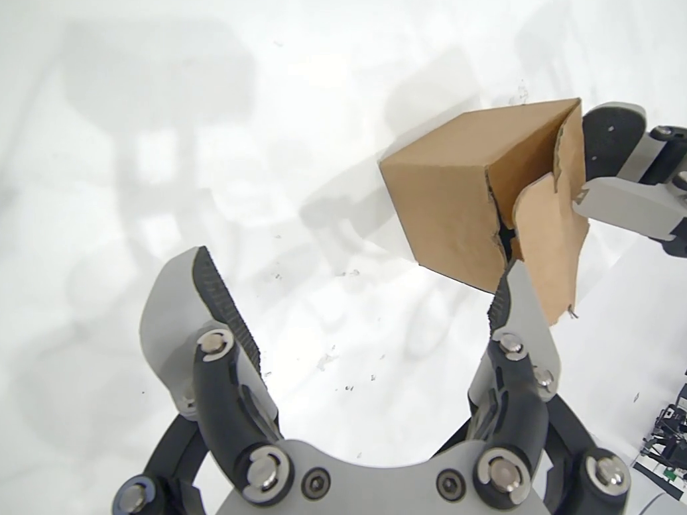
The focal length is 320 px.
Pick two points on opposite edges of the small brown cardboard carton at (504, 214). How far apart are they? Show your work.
Real size ≈ 10.0 cm
Edge pixels: (399, 220), (573, 211)
Apparent size = sqrt((573 - 399)^2 + (220 - 211)^2) = 174 px
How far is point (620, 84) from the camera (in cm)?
32.1
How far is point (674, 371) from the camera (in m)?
4.416
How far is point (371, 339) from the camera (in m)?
0.235
